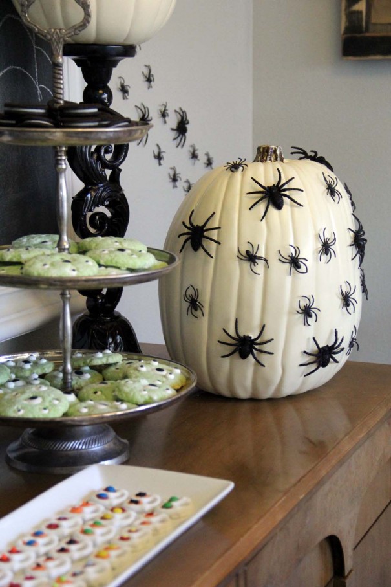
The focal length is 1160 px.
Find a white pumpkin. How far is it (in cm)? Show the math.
Pixel: (264, 277)
Edges: (247, 396), (280, 149)
Span in the image = sqrt((280 - 247)^2 + (396 - 149)^2) = 249 px
Physical span ≈ 31.4 cm
Depth = focal length * physical span / span in the image = 1160 * 31.4 / 249 = 146.3 cm
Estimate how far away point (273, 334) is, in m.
1.450
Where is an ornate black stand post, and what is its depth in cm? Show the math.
Pixel: (97, 199)
Edges: (95, 46), (105, 347)
Span in the image = sqrt((105 - 95)^2 + (347 - 46)^2) = 301 px
Physical span ≈ 40.5 cm
Depth = focal length * physical span / span in the image = 1160 * 40.5 / 301 = 156.1 cm
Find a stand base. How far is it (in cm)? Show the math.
Pixel: (66, 448)
Edges: (6, 455), (127, 444)
Span in the image = sqrt((127 - 6)^2 + (455 - 444)^2) = 121 px
Physical span ≈ 13.7 cm
Depth = focal length * physical span / span in the image = 1160 * 13.7 / 121 = 131.3 cm
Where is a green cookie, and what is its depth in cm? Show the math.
Pixel: (61, 266)
Edges: (23, 266), (97, 265)
Span in the image = sqrt((97 - 23)^2 + (266 - 265)^2) = 74 px
Physical span ≈ 7.7 cm
Depth = focal length * physical span / span in the image = 1160 * 7.7 / 74 = 120.7 cm
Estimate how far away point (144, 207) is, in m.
2.085
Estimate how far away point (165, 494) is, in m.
1.212
